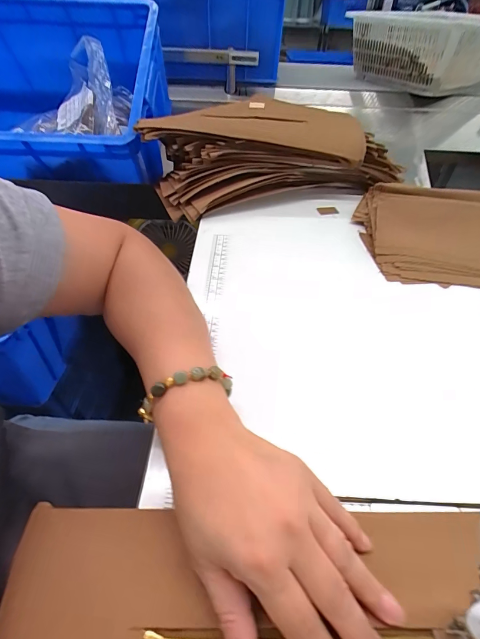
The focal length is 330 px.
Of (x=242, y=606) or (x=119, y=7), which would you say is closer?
(x=242, y=606)

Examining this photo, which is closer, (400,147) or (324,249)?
(324,249)

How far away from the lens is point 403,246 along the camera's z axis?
1.450 feet

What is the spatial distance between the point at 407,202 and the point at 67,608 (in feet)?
1.85

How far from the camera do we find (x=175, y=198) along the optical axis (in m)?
0.52

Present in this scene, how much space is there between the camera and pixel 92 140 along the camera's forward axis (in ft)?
1.71

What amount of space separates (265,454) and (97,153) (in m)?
0.56

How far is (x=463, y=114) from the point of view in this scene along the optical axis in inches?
33.71

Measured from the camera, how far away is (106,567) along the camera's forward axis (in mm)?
207

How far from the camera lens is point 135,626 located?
0.19 metres

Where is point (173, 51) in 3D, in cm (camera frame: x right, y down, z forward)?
(-15.7, -63.3, 77.9)

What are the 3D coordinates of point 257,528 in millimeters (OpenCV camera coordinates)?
(9, 114, 180)

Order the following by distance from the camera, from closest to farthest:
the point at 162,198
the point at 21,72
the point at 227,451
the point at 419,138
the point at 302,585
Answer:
the point at 302,585, the point at 227,451, the point at 162,198, the point at 21,72, the point at 419,138

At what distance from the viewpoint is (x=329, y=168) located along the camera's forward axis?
54.6 cm

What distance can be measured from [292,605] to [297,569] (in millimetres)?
15

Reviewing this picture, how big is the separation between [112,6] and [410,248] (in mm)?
711

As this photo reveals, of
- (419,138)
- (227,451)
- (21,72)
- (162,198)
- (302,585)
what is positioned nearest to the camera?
(302,585)

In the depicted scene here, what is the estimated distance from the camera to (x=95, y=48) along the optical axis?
566mm

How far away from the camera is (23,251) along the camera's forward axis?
0.24 metres

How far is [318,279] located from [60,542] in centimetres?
49.0

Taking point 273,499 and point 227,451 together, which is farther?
point 227,451

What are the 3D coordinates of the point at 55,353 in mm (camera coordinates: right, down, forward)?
(-379, 70, 676)

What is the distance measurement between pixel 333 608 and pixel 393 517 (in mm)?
83
